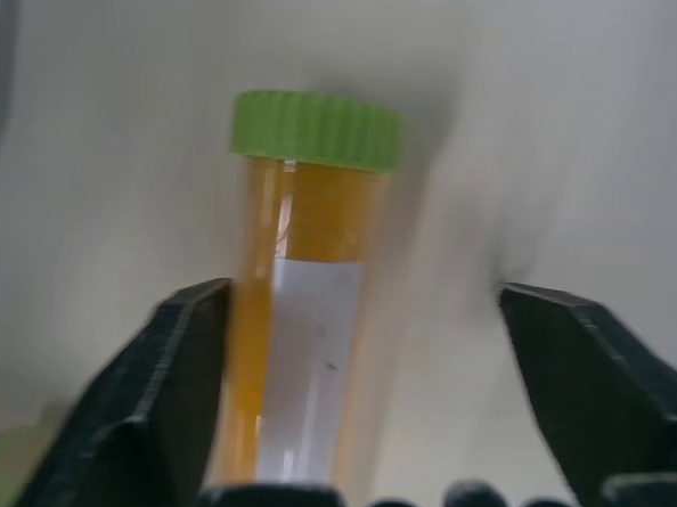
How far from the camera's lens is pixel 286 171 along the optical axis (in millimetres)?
82

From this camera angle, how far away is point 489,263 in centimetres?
11.4

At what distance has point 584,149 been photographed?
108 millimetres

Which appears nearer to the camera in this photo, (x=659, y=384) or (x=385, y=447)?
(x=659, y=384)

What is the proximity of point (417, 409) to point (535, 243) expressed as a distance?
5.3cm

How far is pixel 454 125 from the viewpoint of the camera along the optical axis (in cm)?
10.7

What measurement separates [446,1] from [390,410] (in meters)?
0.10

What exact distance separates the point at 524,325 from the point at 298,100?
63 millimetres

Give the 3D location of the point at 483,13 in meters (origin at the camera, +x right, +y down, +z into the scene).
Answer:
(0.034, -0.056, 0.102)

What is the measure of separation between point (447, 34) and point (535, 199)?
4.5 cm

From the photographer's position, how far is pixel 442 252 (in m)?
0.11

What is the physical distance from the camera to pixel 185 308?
0.08 metres

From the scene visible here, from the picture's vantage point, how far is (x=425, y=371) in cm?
11.9

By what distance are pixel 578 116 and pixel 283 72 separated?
7.1 cm

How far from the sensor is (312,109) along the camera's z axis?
0.08m

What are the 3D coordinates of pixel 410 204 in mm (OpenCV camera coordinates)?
(18, -12, 112)

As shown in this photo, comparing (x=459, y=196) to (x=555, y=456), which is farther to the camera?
(x=459, y=196)

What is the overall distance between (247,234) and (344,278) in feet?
0.07

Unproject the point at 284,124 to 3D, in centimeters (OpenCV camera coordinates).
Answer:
(-1.0, -2.3, 8.0)

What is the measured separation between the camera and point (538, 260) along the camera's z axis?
11.3 centimetres
